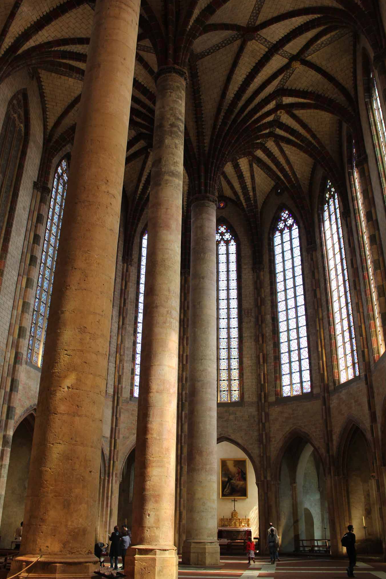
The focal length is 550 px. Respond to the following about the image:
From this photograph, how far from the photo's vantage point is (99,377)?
6.54 m

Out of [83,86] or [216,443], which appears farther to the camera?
[216,443]

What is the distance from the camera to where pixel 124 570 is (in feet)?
32.1

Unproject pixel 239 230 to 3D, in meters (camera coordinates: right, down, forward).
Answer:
(2.43, -3.08, 28.39)

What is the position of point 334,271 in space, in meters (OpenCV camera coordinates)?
(6.10, -0.78, 23.58)

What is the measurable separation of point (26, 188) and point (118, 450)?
1165 centimetres

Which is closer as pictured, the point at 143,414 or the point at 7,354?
the point at 143,414

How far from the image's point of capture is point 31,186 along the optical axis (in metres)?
20.6

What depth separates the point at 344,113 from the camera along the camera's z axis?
20.2m

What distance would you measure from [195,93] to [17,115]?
6.51 metres

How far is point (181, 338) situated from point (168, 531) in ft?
51.6

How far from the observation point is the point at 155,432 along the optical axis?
1068 centimetres

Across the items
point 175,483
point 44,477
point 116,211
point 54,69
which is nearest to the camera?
point 44,477

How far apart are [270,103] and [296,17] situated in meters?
3.98

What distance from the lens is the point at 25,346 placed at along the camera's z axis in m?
18.5

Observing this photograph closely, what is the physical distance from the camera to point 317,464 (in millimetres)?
27366

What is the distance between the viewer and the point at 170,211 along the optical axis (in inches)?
500

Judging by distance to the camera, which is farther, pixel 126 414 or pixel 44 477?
pixel 126 414

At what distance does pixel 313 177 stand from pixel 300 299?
5.77m

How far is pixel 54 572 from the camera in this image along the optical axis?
548 centimetres

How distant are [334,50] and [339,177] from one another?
5048 mm

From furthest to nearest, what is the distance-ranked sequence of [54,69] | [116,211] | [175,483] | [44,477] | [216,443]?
[175,483], [54,69], [216,443], [116,211], [44,477]

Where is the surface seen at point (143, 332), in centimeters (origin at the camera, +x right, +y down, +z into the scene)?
(-107, 92, 1183)
